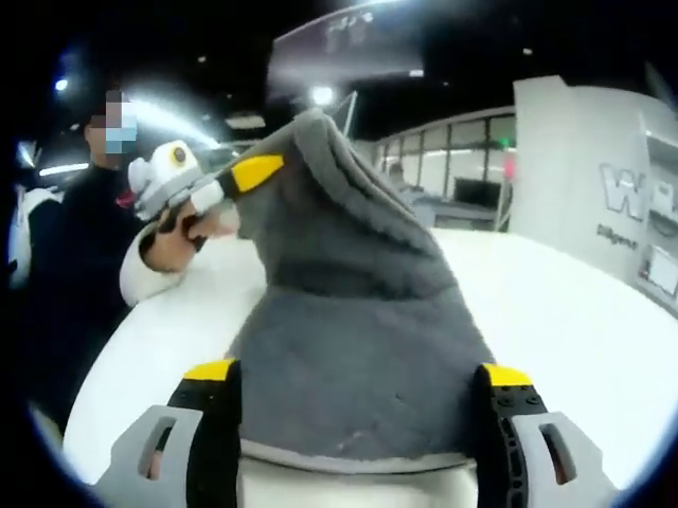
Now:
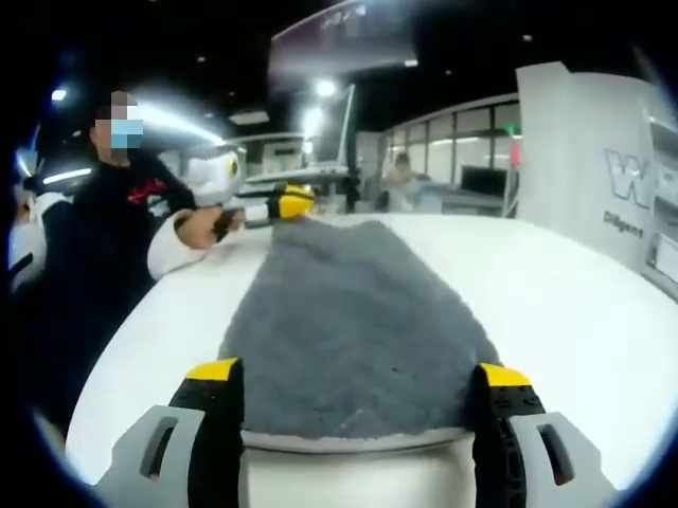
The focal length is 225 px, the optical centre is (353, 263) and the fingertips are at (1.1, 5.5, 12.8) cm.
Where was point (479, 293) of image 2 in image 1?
[478, 305]
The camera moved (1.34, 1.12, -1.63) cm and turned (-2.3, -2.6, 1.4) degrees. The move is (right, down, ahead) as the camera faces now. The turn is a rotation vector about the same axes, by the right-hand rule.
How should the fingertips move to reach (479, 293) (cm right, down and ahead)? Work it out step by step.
In image 1: (478, 305)
Lens distortion: too large to triangulate
Depth: about 22.8 cm
Right of the camera: about 14.4 cm
Down from the camera: about 3.4 cm
Offset = (right, down, depth) - fingertips = (14.4, 3.4, 22.8) - (1.1, 5.5, 12.8) = (13.3, -2.1, 10.0) cm
Between the fingers? no
